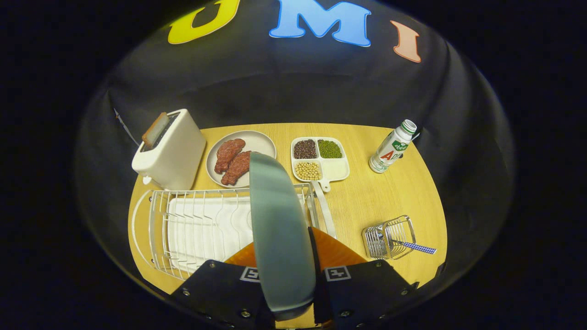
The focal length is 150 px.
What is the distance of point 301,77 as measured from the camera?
42.7cm

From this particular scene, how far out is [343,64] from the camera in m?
0.38

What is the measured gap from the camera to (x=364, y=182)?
15.31 inches

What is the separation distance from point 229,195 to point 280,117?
1.385 feet

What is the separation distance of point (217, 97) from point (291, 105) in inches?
11.55

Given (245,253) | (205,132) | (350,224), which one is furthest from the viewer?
(205,132)

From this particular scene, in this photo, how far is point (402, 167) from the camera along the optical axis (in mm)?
430

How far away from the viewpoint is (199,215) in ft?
0.95

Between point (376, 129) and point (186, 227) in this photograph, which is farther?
point (376, 129)

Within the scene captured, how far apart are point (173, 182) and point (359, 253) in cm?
46.5

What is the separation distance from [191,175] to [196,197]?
7.0 centimetres

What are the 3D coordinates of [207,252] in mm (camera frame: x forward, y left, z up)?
(244, 203, -210)

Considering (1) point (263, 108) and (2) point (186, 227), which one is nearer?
(2) point (186, 227)

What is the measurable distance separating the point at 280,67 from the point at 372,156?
0.44 m

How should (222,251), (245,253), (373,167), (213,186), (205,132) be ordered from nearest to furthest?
(245,253) < (222,251) < (213,186) < (373,167) < (205,132)

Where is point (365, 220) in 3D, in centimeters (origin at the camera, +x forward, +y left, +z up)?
(32.3, -16.4, -13.8)

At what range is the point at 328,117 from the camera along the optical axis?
1.987 feet

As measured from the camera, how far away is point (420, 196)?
0.36 m

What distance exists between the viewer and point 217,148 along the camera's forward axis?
0.40 metres

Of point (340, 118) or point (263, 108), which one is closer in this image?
point (263, 108)

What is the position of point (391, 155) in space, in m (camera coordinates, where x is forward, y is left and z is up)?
(0.329, -0.238, 0.045)

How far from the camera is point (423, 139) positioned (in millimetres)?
628

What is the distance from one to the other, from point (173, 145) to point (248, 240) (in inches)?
11.60
